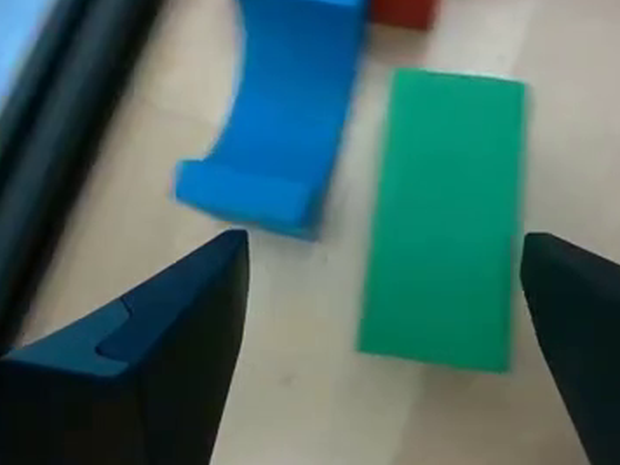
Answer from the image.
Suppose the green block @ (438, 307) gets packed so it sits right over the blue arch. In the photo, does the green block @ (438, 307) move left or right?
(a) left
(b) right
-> a
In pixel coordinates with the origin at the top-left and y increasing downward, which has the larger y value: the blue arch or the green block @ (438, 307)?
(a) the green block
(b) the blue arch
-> a
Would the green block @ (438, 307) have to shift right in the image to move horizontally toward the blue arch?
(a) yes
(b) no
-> b
